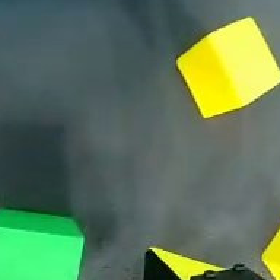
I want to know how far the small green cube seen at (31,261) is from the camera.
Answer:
7.8 cm
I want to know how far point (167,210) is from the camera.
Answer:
12.4 cm
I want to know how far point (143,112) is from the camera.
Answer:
12.4 cm
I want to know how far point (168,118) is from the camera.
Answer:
12.7 cm
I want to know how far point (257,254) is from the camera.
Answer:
13.7 cm
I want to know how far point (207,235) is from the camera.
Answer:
12.9 cm
